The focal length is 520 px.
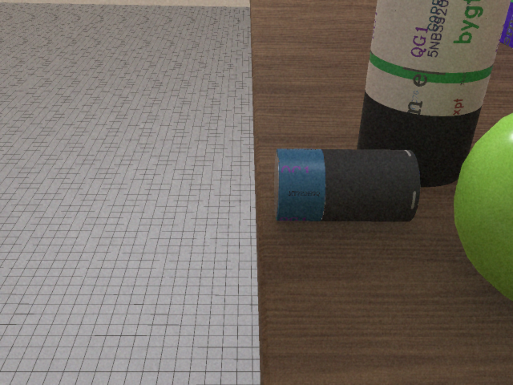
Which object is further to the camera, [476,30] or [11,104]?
[11,104]

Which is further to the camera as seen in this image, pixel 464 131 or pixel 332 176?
pixel 464 131

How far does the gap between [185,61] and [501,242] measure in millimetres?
3246

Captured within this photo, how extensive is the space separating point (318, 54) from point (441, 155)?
0.23 m

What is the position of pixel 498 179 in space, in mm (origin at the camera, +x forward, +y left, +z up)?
(168, -79, 4)

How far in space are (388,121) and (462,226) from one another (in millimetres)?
87

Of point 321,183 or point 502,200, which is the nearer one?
point 502,200

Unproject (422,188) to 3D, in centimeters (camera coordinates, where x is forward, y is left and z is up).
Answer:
(26.8, -8.6, 0.2)

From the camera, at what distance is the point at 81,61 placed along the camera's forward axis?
10.545 feet

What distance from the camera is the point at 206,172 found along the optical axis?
208.2 centimetres

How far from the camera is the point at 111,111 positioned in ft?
8.45

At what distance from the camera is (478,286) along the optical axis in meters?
0.20

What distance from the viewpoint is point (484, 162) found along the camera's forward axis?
177 mm

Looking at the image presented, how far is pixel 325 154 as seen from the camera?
227mm

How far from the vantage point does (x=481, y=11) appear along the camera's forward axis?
0.22 metres

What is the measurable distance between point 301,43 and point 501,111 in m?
0.20

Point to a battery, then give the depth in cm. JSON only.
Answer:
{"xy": [345, 185], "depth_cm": 22.0}

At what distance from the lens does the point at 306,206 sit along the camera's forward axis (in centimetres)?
22.3
